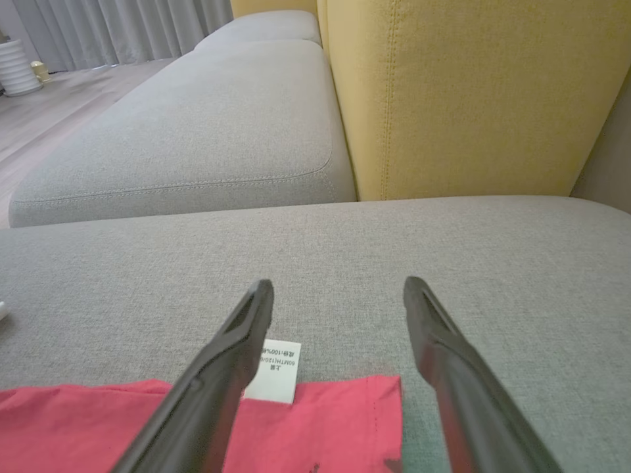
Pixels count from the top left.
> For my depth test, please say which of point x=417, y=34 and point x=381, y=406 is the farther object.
Point x=417, y=34
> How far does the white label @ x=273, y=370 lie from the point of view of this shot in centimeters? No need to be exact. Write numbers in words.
Seventeen centimetres
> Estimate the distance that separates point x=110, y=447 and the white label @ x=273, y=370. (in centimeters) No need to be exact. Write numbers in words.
Nine centimetres
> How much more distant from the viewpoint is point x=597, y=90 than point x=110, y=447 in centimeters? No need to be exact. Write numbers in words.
Twenty centimetres
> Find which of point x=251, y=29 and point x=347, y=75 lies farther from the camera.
Point x=251, y=29
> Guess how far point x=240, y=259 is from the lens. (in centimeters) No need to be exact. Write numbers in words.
Twenty-seven centimetres
